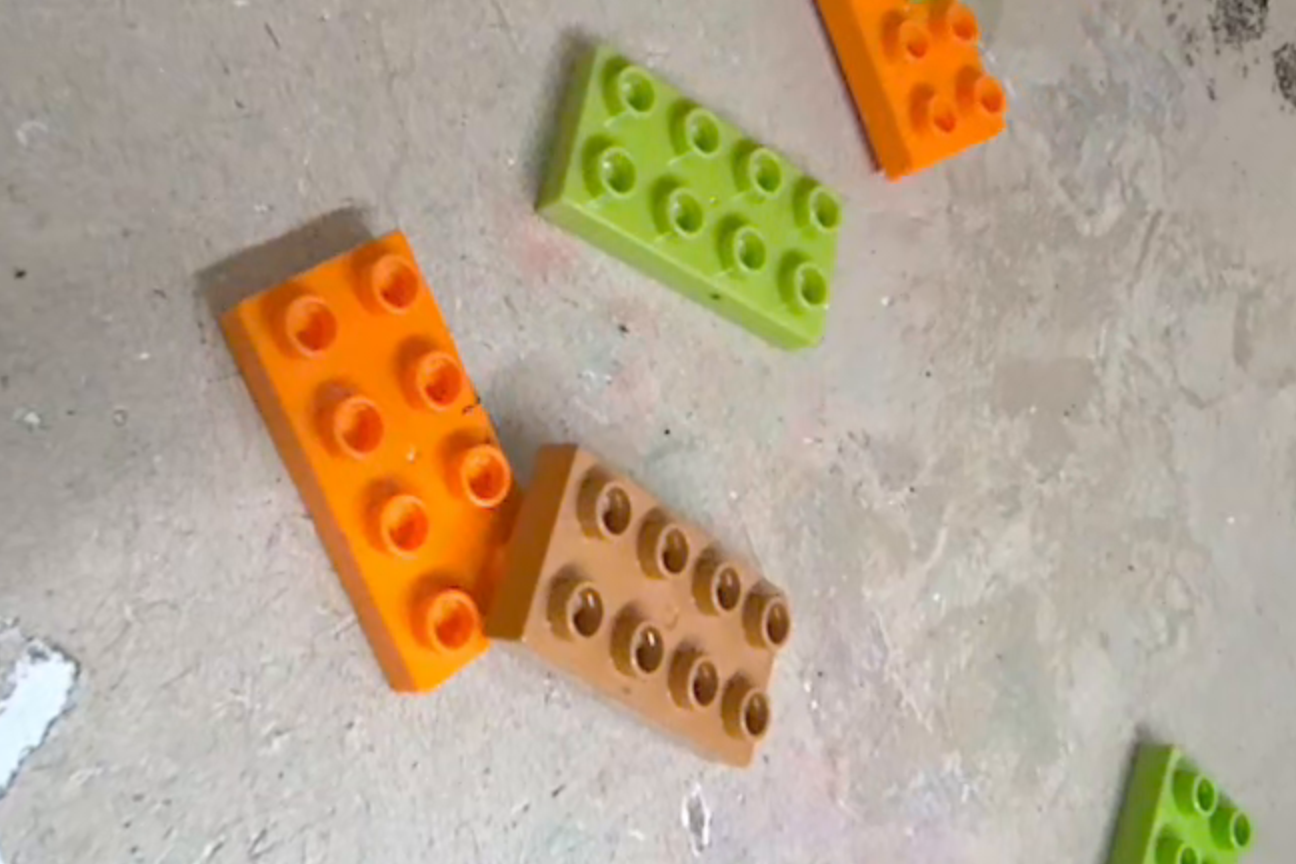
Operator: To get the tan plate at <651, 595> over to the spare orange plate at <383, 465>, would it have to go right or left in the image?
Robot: Left
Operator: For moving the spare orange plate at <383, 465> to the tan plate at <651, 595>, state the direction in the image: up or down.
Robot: Down
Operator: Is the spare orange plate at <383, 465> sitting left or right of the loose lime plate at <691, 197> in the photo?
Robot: Left
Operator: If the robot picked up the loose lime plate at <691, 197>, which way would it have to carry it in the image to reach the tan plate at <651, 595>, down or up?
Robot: Down
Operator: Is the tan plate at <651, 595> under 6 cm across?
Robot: Yes
